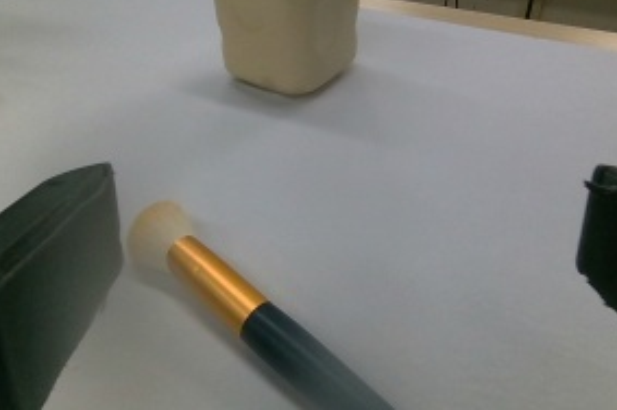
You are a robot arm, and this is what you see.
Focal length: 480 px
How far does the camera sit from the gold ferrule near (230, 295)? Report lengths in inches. I'd say 6.8 inches.
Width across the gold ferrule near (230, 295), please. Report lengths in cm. Close to 1.5 centimeters.
